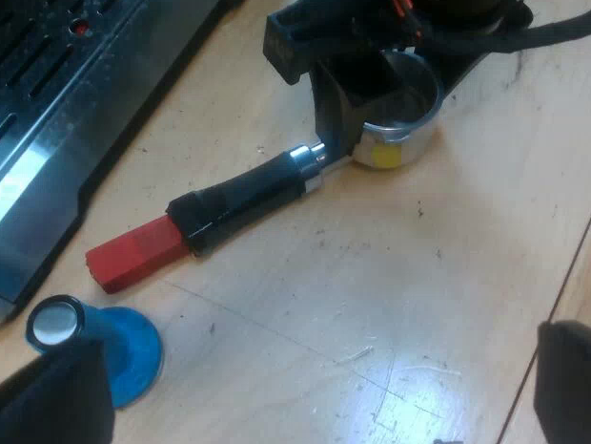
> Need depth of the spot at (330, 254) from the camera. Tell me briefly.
Along the camera's viewing axis, the spot at (330, 254) is 31.4 centimeters out.
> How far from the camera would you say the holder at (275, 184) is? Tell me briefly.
In this image, the depth of the holder at (275, 184) is roughly 30.7 centimeters.
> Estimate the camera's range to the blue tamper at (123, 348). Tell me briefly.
In camera coordinates, the blue tamper at (123, 348) has a depth of 27.2 centimeters.
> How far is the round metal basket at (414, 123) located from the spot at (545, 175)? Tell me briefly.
Straight-line distance, the round metal basket at (414, 123) to the spot at (545, 175): 8.7 centimeters.
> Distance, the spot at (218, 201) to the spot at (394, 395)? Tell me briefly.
The spot at (218, 201) and the spot at (394, 395) are 13.1 centimeters apart.
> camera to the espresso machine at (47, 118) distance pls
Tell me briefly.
From the lens, the espresso machine at (47, 118) is about 29.7 centimeters away.
